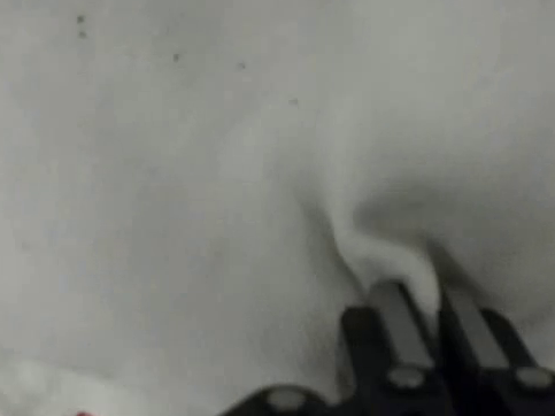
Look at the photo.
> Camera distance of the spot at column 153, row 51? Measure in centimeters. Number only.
17.7
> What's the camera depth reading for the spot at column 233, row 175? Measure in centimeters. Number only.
17.6
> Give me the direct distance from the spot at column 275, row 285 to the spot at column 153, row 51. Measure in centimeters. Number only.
5.5
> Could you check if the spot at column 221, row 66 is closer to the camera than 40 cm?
Yep
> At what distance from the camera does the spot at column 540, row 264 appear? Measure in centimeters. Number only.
17.2
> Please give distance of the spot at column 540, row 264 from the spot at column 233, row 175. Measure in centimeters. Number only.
6.5
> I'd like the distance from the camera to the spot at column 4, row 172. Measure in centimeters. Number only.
17.9
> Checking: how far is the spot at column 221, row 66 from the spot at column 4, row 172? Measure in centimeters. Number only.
5.2
